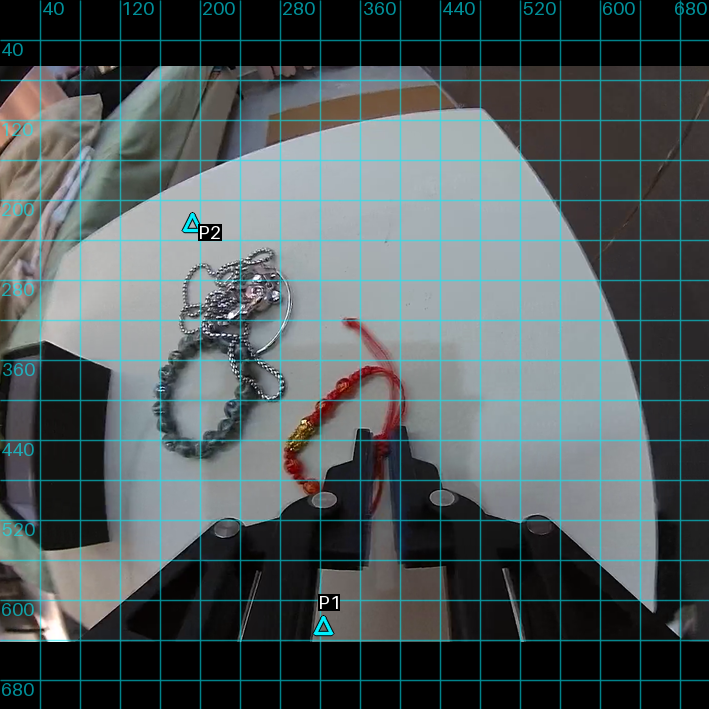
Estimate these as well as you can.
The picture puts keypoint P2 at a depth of 188mm.
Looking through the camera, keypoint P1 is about 102mm away.
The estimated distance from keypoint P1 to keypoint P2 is 251mm.
